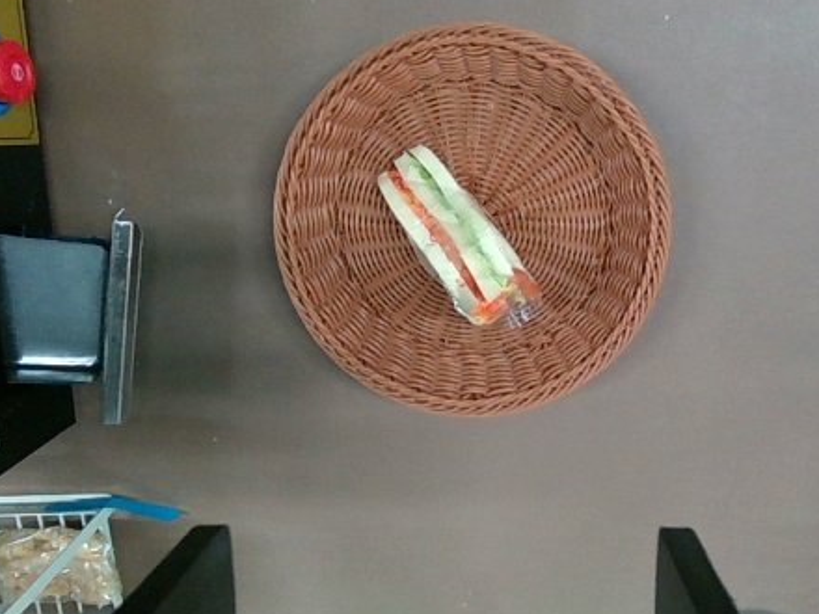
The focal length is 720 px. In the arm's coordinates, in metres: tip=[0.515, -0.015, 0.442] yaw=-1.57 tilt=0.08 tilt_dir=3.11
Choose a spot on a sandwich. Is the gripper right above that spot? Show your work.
Sandwich: pixel (455, 235)
Where the gripper would land: (483, 265)
Gap right in the picture ≈ -0.020 m
Gap up in the picture ≈ 0.017 m
Picture right, in the arm's axes = (cos(yaw), sin(yaw)) = (cos(-1.57), sin(-1.57)) = (0.001, -1.000)
Picture up, in the arm's axes = (-sin(yaw), cos(yaw)) = (1.000, 0.001)
Move = gap right × picture right + gap up × picture up = -0.020 × (0.001, -1.000) + 0.017 × (1.000, 0.001) = (0.017, 0.020) m
New position = tip + move = (0.515, -0.015) + (0.017, 0.020) = (0.532, 0.005) m
Distance to move = √(0.017² + 0.020²) = 0.026 m
Lined up (within 0.02 m)? 0.026 ≥ 0.02, so no
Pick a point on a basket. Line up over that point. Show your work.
Basket: pixel (620, 170)
Where the gripper would land: (483, 265)
Gap right in the picture ≈ 0.102 m
Gap up in the picture ≈ 0.056 m
Picture right, in the arm's axes = (cos(yaw), sin(yaw)) = (cos(-1.57), sin(-1.57)) = (0.001, -1.000)
Picture up, in the arm's axes = (-sin(yaw), cos(yaw)) = (1.000, 0.001)
Move = gap right × picture right + gap up × picture up = 0.102 × (0.001, -1.000) + 0.056 × (1.000, 0.001) = (0.056, -0.102) m
New position = tip + move = (0.515, -0.015) + (0.056, -0.102) = (0.571, -0.117) m
Distance to move = √(0.056² + (-0.102)²) = 0.116 m
Lined up to begin with (within 0.02 m)? 0.116 ≥ 0.02, so no
